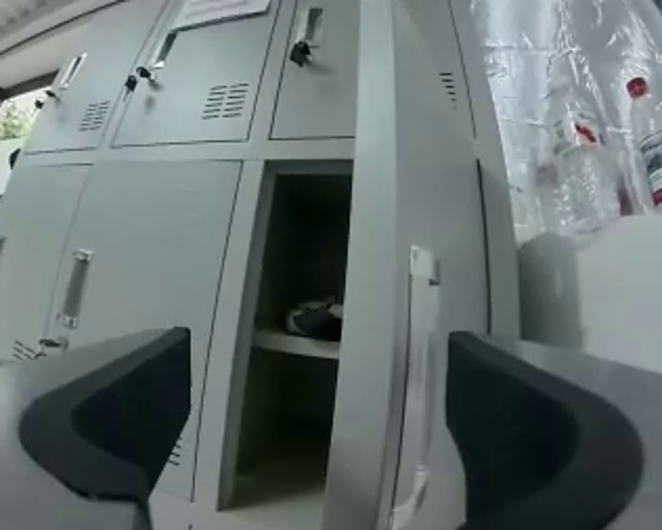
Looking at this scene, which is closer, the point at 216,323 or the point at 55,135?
the point at 216,323

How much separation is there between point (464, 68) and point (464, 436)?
0.42 metres

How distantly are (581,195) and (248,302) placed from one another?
40.0cm

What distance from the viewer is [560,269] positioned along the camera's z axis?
28.7 centimetres

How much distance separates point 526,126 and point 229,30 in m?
0.50

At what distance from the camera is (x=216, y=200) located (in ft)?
1.21

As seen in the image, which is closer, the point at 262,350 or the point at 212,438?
the point at 212,438

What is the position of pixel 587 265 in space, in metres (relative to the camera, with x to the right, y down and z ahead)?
(0.249, 0.013, 0.269)

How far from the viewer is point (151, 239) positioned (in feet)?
1.23

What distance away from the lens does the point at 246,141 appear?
37.9 cm

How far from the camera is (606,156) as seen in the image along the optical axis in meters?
0.31

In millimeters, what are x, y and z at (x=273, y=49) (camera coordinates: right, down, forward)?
(-88, -324, 399)

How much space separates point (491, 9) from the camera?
419 mm

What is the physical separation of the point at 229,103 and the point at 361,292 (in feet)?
1.33

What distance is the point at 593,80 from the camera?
1.119 ft

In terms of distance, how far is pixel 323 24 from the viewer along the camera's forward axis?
0.39 m

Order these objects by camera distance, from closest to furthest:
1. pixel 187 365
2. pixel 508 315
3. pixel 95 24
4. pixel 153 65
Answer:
pixel 187 365 → pixel 508 315 → pixel 153 65 → pixel 95 24

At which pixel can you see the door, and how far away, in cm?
(390, 262), 9.8 cm
